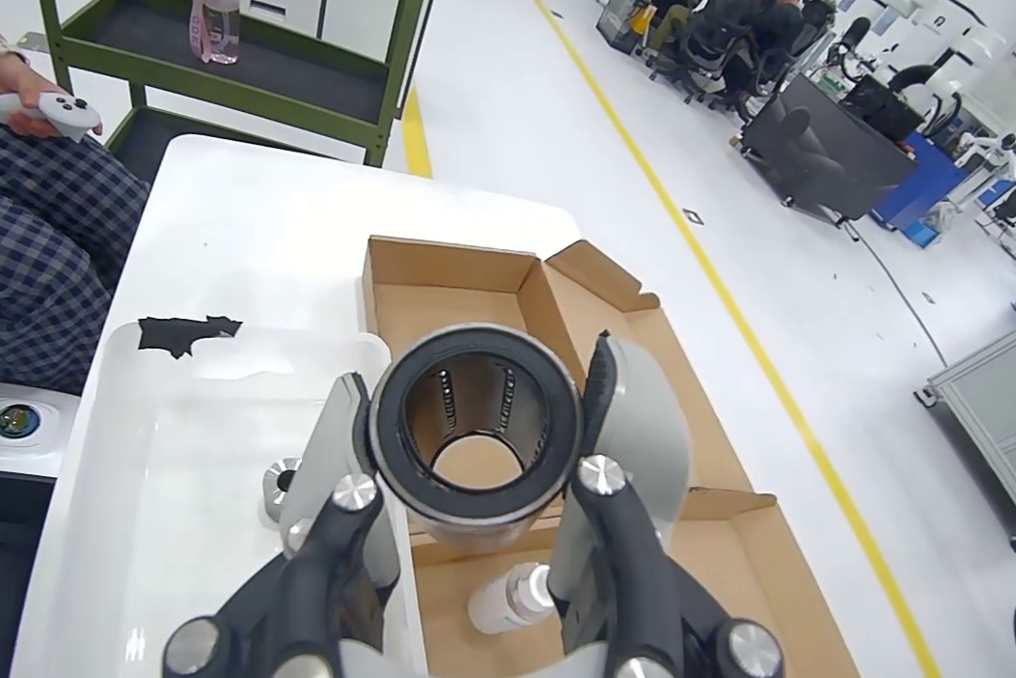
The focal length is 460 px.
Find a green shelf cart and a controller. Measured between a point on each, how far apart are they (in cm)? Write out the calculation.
Green shelf cart: pixel (317, 76), depth ≈ 109.5 cm
Controller: pixel (46, 114), depth ≈ 53.3 cm
Offset across the image ≈ 41.7 cm
Depth offset = 109.5 - 53.3 = 56.2 cm
Total distance = √(offset across the image² + depth offset²) = √(41.7² + 56.2²) = 70.0 cm
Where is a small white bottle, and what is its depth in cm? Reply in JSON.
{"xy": [506, 601], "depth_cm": 31.8}
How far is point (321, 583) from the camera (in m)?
0.07
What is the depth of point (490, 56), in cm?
260.4
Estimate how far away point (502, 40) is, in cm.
281.7
